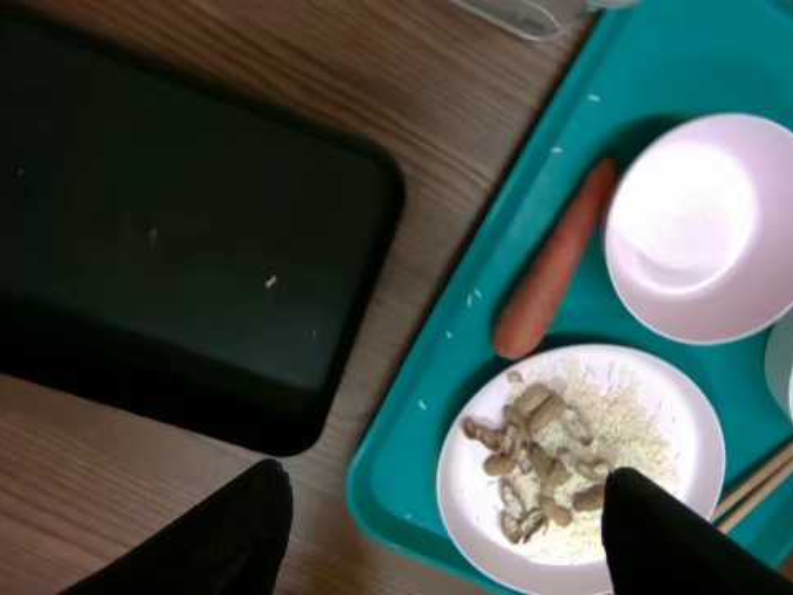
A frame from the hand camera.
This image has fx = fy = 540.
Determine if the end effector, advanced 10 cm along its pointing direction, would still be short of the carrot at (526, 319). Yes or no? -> Yes.
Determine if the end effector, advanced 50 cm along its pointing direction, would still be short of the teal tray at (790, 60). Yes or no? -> No.
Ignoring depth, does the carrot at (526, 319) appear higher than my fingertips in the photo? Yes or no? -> Yes.
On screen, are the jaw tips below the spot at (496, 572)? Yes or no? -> No.
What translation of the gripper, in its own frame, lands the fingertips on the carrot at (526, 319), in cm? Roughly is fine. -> Right by 4 cm; down by 7 cm; forward by 20 cm.
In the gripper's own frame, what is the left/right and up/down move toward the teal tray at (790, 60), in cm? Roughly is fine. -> Right by 19 cm; up by 6 cm.
